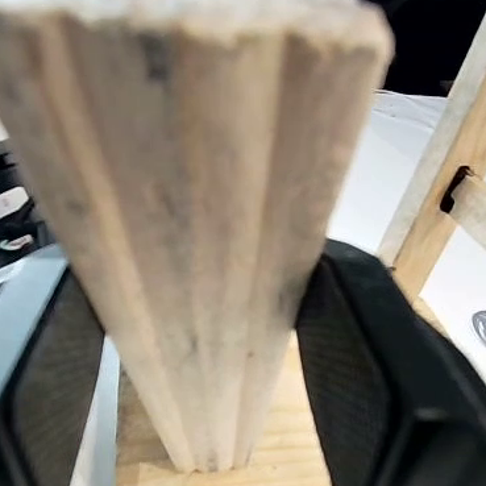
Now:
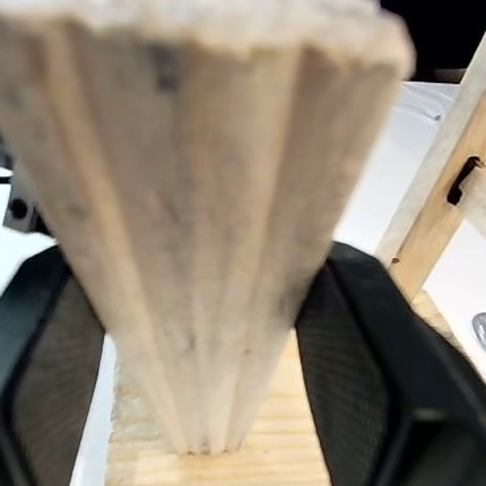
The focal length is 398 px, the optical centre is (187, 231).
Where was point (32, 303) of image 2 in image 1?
on the gripper
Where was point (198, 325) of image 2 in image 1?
moved
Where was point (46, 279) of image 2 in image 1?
on the gripper
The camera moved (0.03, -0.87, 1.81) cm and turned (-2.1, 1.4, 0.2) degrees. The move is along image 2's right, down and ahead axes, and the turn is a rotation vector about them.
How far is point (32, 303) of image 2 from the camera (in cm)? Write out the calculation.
Match in image 1: it moves with the camera, so can't triangulate
Depth ~ 6.2 cm
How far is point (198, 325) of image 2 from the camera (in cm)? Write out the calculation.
Match in image 1: it moved, so can't triangulate
Depth ~ 7.9 cm
